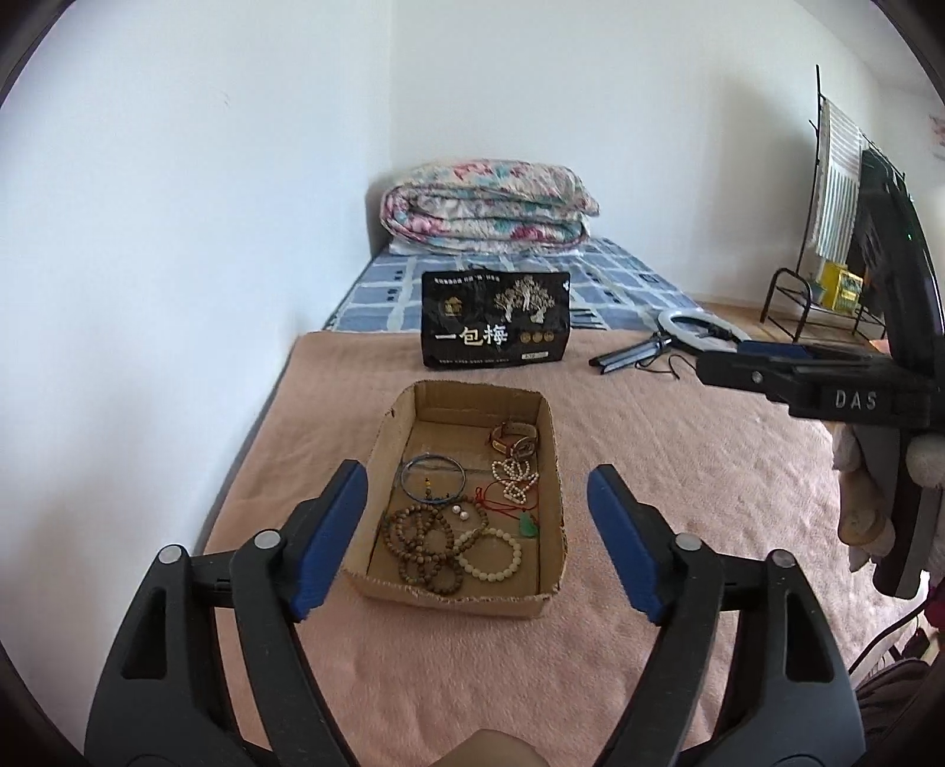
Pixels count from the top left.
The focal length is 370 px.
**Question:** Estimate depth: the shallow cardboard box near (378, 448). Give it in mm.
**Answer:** 348 millimetres

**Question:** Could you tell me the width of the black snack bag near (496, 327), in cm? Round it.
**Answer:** 15 centimetres

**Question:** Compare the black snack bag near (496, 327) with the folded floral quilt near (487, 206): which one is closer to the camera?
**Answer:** the black snack bag

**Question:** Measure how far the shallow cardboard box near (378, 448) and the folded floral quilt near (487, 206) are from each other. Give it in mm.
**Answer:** 986 millimetres

